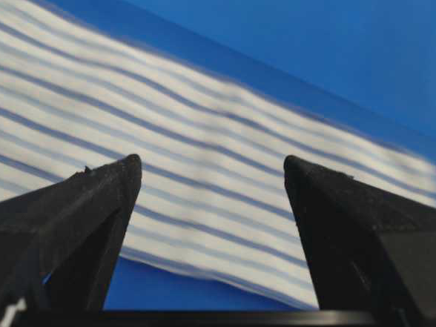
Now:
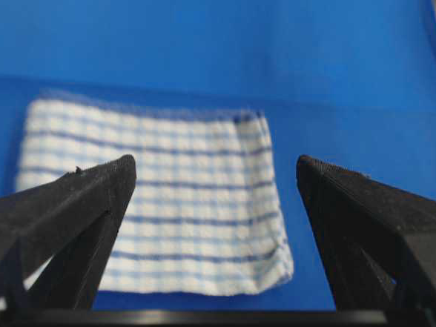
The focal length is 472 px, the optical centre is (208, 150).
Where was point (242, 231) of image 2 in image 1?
hidden
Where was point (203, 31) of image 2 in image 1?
[376, 40]
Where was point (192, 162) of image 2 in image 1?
hidden
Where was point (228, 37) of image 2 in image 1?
[399, 54]
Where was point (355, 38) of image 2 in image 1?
out of view
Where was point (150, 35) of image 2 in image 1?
[324, 27]
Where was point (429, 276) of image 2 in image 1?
on the gripper
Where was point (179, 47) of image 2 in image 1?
[349, 50]
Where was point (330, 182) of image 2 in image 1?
on the gripper
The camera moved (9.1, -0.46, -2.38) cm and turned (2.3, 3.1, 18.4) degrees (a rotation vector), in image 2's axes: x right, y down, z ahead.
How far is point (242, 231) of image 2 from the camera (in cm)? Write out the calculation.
Match in image 1: hidden, so can't triangulate
Estimated depth ≈ 33.0 cm
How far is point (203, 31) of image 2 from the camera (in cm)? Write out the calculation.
Match in image 1: (376, 40)
Lens distortion: small
Without the rotation = (376, 40) rotated by (-2.3, -3.1, -18.4) degrees = (308, 19)
Shift in x = 308 − 203 = 105 px
Pixels from centre = 308 − 208 = 100 px
Depth = (focal length × move right − pixels from centre × move ahead) / shift = (472 × 9.1 − 100 × (-2.38)) / 105 = (4295.2 − (-238)) / 105 = 4533.2 / 105 = 43.2 cm
